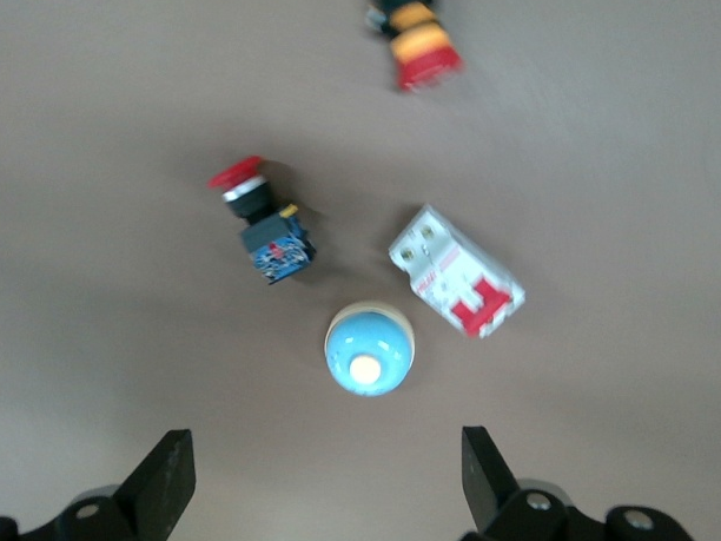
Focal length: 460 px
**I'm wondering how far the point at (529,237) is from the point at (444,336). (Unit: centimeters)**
approx. 9.0 cm

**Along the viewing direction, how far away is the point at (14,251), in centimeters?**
approx. 34.3 cm

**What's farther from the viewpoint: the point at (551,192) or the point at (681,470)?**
the point at (681,470)

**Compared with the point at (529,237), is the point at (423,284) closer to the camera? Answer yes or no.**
yes

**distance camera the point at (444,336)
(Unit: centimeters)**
approx. 32.7 cm

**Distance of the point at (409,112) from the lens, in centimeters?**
approx. 28.5 cm

